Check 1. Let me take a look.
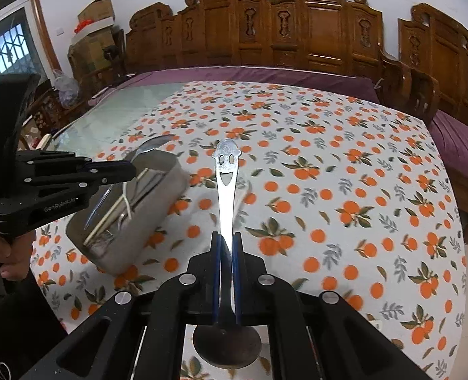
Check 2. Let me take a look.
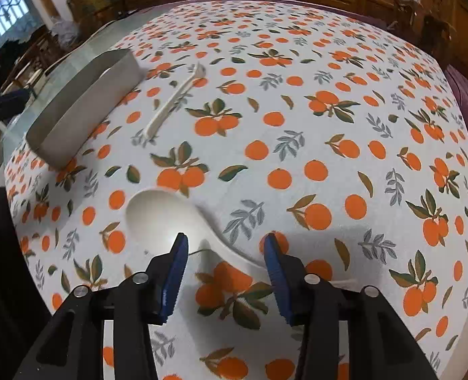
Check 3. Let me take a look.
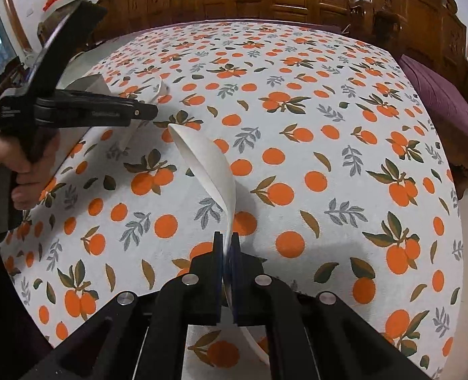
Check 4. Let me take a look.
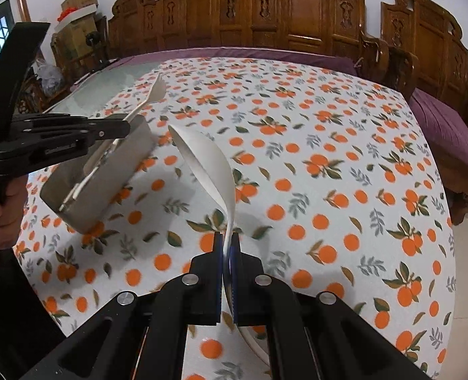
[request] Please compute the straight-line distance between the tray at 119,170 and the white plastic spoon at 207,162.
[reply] 210 mm
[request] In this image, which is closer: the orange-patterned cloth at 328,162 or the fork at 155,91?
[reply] the fork
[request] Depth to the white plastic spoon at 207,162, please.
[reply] 124 mm
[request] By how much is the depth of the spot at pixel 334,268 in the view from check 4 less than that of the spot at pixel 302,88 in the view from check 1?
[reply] 375 mm
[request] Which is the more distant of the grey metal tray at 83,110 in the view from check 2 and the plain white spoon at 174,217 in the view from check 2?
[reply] the grey metal tray
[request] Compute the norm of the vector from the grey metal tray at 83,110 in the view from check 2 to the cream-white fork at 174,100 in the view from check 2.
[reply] 127 mm
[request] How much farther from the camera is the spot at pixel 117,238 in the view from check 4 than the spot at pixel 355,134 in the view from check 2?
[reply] 56 mm
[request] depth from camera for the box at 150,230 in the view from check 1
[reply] 282 mm
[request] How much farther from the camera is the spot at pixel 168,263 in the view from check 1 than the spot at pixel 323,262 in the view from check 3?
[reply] 120 mm
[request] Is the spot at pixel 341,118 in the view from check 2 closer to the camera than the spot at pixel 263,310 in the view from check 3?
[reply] nope
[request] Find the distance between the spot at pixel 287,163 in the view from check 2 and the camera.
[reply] 171 mm
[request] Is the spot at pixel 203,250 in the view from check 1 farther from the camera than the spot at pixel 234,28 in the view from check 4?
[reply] nope
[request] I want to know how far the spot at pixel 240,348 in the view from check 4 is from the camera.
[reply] 151 mm
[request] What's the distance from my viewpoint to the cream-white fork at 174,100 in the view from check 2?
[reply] 228 mm
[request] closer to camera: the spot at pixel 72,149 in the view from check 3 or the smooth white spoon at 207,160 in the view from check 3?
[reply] the smooth white spoon at 207,160 in the view from check 3
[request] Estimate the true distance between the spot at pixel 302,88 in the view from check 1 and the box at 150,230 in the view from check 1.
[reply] 579 mm
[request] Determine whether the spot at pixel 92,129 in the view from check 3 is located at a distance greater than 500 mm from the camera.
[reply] nope
